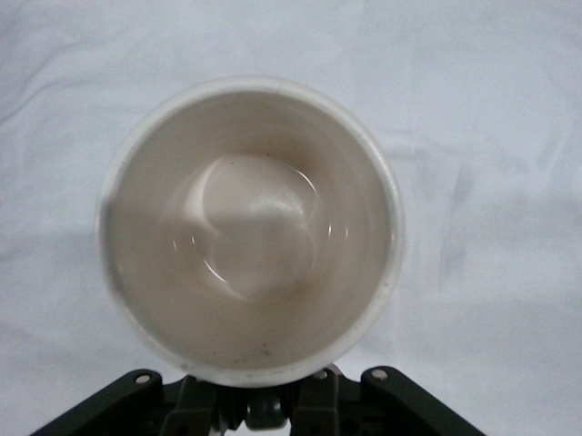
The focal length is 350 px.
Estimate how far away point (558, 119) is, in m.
0.202
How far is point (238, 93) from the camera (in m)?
0.115
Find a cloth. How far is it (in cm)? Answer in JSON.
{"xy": [466, 88], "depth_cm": 20.6}
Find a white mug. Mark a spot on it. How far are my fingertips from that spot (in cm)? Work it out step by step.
Where the fingertips would meet: at (270, 347), depth ~ 16.4 cm
White mug: at (251, 222), depth ~ 18.3 cm
Ahead = object depth - fingertip depth = 18.3 - 16.4 = 1.9 cm
Right of the fingertips ~ -1.1 cm
Down from the fingertips ~ -5.8 cm
Straight-line distance = sqrt(ahead**2 + right**2 + down**2) = sqrt(1.9**2 + (-1.1)**2 + (-5.8)**2) = 6.2 cm
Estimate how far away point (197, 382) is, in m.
0.108
